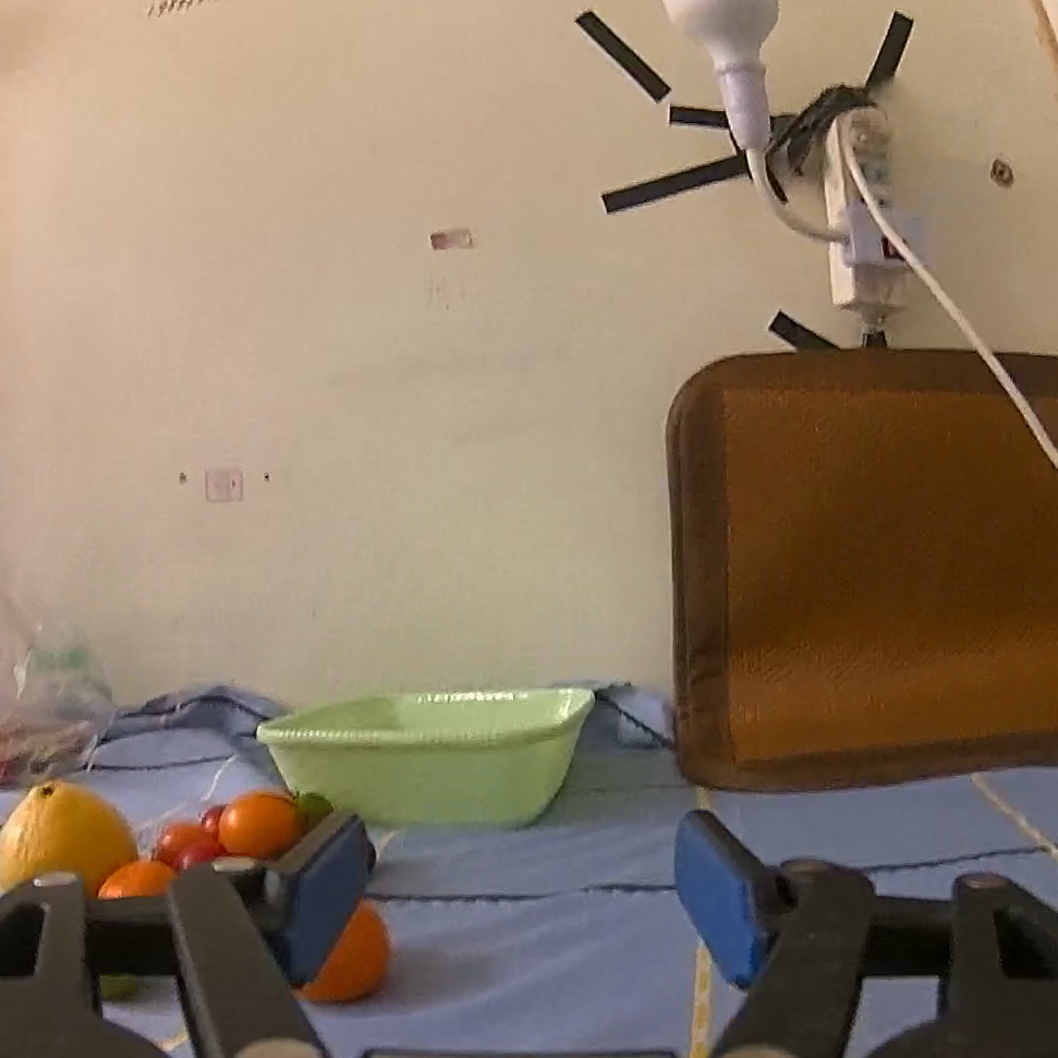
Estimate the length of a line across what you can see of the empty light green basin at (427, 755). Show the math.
True size ≈ 16.0 cm
Opposite edges: (275, 766), (574, 756)
Apparent size = √((574 - 275)² + (766 - 756)²) = 299 px
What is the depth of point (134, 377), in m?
0.619
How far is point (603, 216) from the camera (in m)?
0.553
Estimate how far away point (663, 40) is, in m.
0.527
